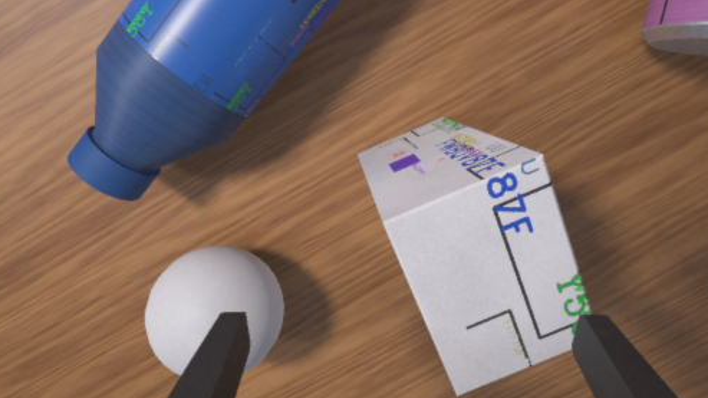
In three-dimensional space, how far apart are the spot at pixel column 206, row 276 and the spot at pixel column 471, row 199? around 11.3 cm
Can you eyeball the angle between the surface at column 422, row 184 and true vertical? around 0°
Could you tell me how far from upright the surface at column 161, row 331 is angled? around 54°
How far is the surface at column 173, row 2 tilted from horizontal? around 21°
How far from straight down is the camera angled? around 15°
